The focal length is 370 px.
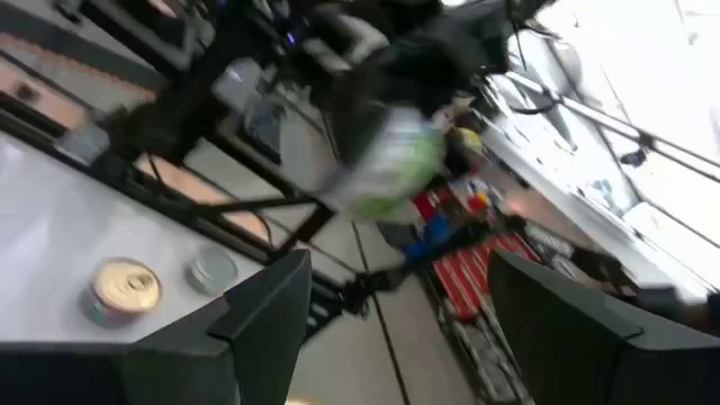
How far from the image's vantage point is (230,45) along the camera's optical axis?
52.3cm

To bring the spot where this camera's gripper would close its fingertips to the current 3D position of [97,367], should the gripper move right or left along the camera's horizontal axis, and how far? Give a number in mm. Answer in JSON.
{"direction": "left", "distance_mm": 36}

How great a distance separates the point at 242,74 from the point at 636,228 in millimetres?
4479

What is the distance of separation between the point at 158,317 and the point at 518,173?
16.111 feet

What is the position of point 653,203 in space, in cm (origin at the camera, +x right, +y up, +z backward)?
(315.3, 3.2, -391.9)

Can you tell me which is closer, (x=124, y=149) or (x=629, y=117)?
(x=124, y=149)

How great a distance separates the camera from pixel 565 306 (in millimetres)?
70

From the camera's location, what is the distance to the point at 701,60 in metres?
2.708

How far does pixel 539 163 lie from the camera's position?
15.399 ft

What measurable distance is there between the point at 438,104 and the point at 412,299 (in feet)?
11.608

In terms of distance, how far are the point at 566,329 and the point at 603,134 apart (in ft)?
15.738

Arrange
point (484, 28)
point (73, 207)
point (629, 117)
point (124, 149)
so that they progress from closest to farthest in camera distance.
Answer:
point (484, 28) → point (73, 207) → point (124, 149) → point (629, 117)

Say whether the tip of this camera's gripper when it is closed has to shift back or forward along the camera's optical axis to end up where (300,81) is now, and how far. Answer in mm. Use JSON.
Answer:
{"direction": "forward", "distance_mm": 194}

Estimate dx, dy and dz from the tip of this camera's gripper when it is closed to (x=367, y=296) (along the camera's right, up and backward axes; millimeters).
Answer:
(1, -212, -825)

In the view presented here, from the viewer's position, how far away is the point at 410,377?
2579 millimetres

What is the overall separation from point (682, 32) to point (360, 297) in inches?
132.75

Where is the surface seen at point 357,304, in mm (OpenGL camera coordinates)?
(-15, -254, -943)

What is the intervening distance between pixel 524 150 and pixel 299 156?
4271mm

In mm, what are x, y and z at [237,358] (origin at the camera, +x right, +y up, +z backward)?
(-21, -26, -61)

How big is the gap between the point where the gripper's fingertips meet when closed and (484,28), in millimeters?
287

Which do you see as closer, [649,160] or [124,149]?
[124,149]

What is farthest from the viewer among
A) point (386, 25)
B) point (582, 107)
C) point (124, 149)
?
point (582, 107)

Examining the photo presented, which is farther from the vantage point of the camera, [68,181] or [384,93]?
[68,181]

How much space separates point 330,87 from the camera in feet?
0.979

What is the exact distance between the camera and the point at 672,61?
9.511 feet

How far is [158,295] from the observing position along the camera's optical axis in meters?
0.509

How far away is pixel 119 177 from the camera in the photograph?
64.4 cm
